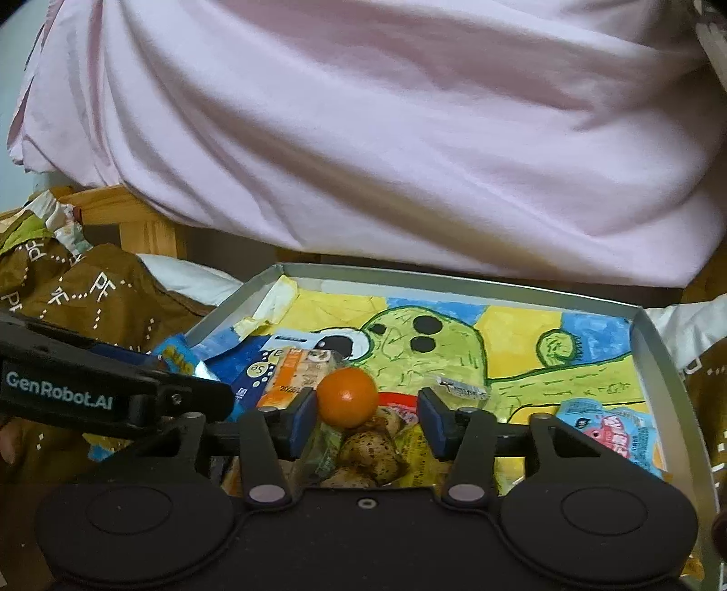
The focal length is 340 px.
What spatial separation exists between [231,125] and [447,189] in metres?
0.20

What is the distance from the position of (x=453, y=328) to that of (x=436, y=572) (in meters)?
0.24

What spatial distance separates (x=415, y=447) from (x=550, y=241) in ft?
0.64

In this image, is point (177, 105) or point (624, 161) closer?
point (624, 161)

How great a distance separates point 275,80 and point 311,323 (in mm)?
233

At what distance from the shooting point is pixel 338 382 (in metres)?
0.17

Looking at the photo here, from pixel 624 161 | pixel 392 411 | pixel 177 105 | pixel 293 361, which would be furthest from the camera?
pixel 177 105

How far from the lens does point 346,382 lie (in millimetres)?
168

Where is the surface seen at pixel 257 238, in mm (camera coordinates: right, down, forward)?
(-108, -74, 316)

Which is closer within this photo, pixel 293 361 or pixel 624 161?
pixel 293 361

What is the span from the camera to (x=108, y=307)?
0.26 meters

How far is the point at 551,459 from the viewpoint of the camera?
2.48 inches

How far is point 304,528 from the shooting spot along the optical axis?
0.157ft

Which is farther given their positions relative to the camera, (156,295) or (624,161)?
(156,295)

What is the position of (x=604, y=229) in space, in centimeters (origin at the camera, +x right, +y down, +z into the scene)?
(21.0, -7.5, 24.3)

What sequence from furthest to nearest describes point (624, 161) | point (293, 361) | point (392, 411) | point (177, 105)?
1. point (177, 105)
2. point (624, 161)
3. point (293, 361)
4. point (392, 411)

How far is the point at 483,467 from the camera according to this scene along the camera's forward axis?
0.212ft

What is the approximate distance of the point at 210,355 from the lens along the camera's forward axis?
24.1cm

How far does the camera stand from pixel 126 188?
0.34 m

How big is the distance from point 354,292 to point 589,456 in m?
0.27

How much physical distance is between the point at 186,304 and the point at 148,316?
0.04m

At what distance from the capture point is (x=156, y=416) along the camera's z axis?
92 millimetres

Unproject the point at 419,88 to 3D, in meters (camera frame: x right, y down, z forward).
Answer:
(0.048, -0.211, 0.265)
